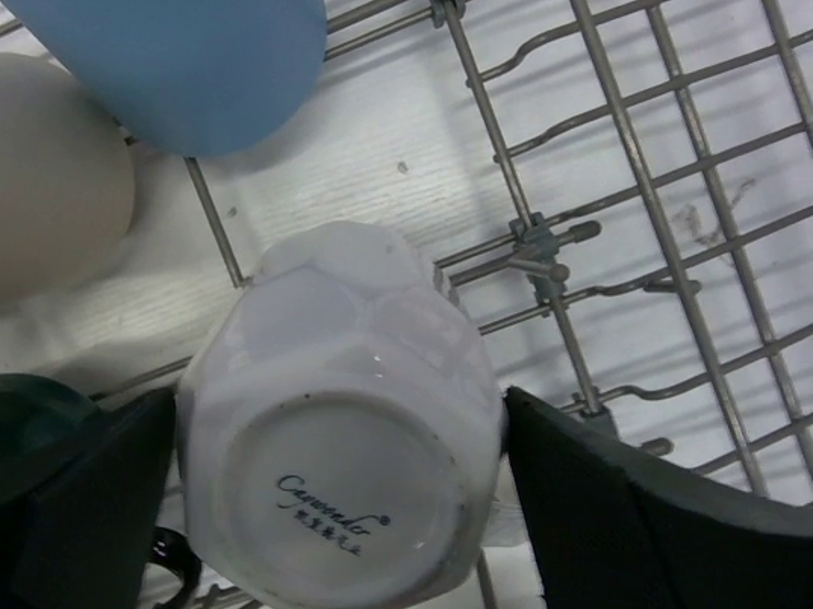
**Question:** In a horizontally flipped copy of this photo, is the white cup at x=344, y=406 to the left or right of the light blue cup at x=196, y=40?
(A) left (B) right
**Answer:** A

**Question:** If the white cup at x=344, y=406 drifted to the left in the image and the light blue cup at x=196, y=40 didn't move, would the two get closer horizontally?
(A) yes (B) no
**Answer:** A

